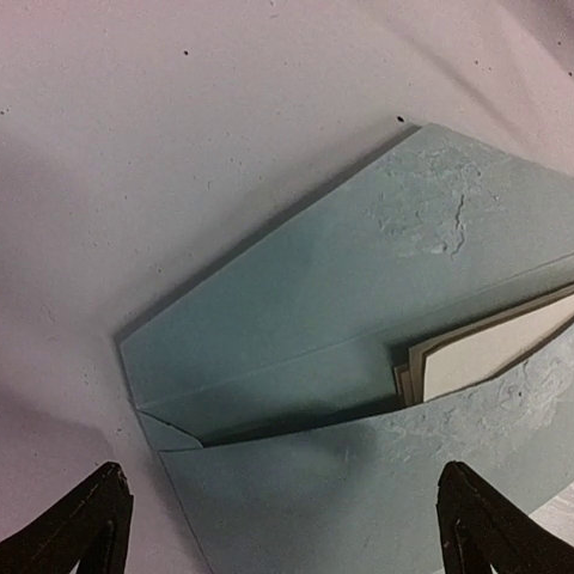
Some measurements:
- How much does the wrist need to advance for the fingertips to be even with the envelope seen at (303, 471)? Give it in cm. Number only.
= 2.0
- In which direction and by how much should the end effector translate sideways to align with the envelope seen at (303, 471)? Give it in cm. Number only. Positive means right.
= 0.5
